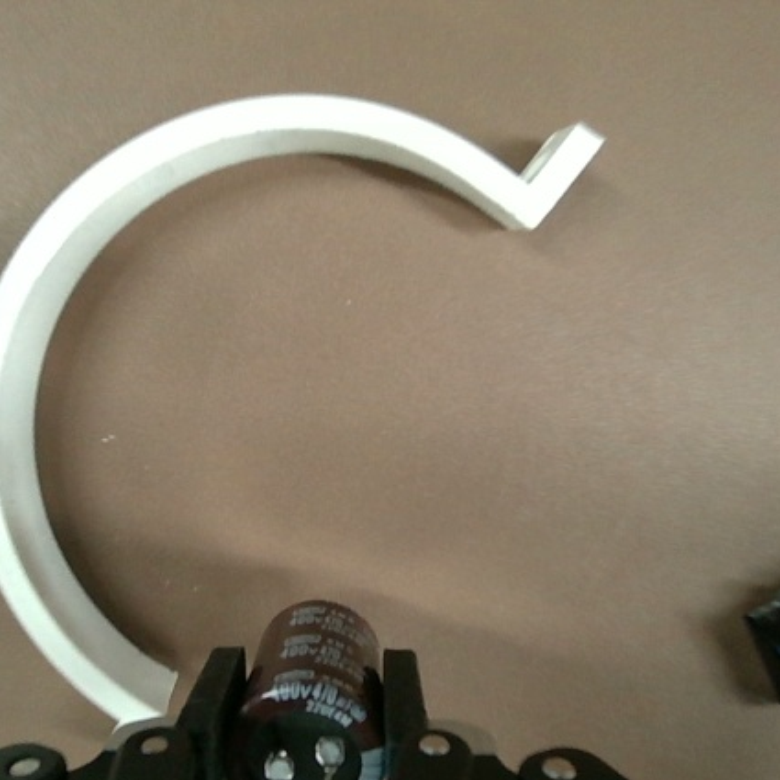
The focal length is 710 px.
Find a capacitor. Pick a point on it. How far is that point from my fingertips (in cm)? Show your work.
Where the fingertips would meet: at (311, 717), depth ≈ 16.4 cm
Capacitor: at (307, 733), depth ≈ 12.9 cm
Ahead = object depth − fingertip depth = 12.9 − 16.4 = -3.5 cm
Right of the fingertips ≈ 0.1 cm
Down from the fingertips ≈ -1.0 cm
Distance = √(ahead² + right² + down²) = √((-3.5)² + 0.1² + (-1.0)²) = 3.6 cm
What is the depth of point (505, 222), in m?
0.175
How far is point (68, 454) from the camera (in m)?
0.186
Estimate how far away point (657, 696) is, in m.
0.208
